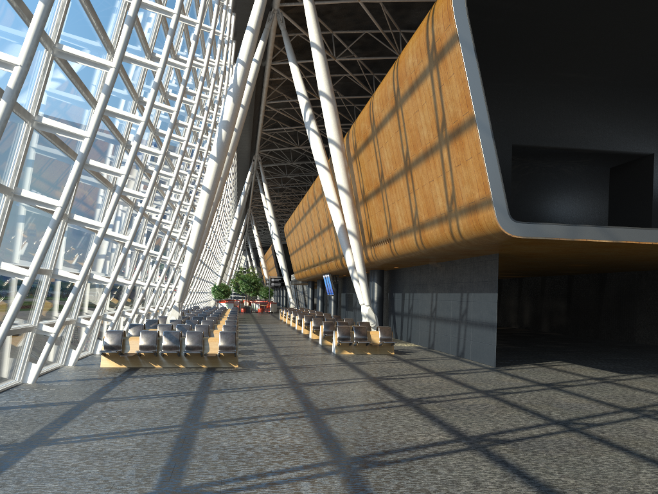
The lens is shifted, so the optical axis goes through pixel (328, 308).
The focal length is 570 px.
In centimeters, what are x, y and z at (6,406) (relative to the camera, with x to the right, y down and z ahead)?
(-500, 152, 878)

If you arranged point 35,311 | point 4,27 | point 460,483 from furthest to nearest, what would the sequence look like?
point 35,311 > point 4,27 > point 460,483

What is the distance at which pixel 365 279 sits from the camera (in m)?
22.2

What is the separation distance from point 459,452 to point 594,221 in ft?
54.0

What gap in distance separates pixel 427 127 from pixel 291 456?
31.4 ft

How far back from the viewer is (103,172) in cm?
1112

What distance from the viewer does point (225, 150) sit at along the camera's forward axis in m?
20.3

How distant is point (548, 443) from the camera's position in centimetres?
722

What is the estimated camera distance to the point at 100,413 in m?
8.41

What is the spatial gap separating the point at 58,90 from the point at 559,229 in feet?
31.0

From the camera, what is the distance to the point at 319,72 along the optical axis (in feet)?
65.9

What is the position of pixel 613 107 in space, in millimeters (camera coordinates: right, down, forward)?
(9002, -6358, 17895)

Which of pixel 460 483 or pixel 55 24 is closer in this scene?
pixel 460 483

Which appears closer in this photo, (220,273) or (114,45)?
(114,45)

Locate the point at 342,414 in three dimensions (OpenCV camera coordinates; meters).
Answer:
(0.21, 1.63, 8.72)

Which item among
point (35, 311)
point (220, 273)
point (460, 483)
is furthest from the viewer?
point (220, 273)

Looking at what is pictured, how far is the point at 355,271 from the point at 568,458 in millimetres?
17393

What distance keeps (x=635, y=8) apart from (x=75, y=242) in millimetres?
13432

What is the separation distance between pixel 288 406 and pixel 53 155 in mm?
5862

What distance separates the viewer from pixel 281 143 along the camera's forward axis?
57.3 metres

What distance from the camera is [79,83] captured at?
9732mm

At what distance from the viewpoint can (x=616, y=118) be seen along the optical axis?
1791 cm

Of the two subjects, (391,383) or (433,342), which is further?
(433,342)
